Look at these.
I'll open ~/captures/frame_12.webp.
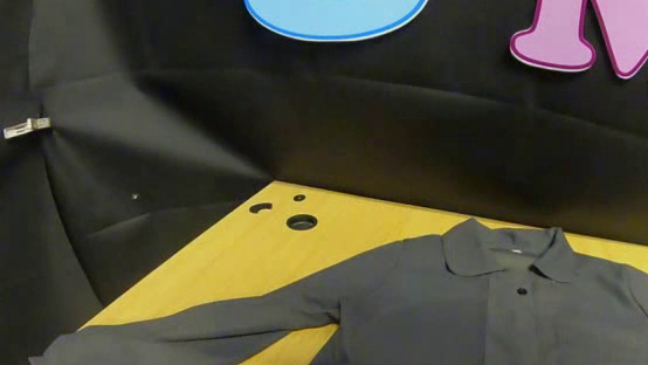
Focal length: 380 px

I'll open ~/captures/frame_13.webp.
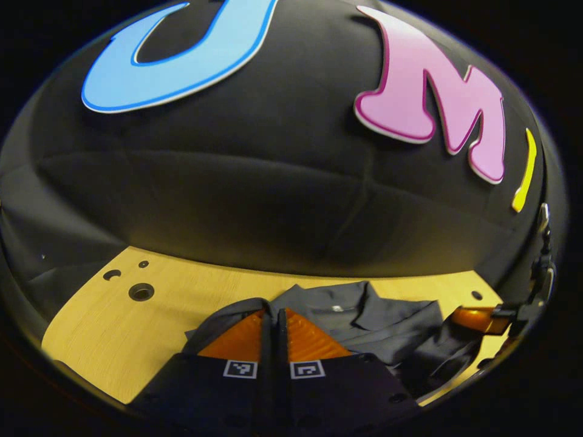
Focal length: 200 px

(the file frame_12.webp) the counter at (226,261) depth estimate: 542 mm
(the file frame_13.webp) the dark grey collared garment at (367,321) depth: 257 mm
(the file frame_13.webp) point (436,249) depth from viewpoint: 300 mm
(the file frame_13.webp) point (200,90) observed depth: 142 mm
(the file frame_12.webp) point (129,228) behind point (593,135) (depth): 327 mm
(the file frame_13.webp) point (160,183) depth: 217 mm
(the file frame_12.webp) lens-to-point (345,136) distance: 605 mm
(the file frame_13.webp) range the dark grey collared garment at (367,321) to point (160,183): 391 mm
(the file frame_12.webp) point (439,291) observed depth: 431 mm
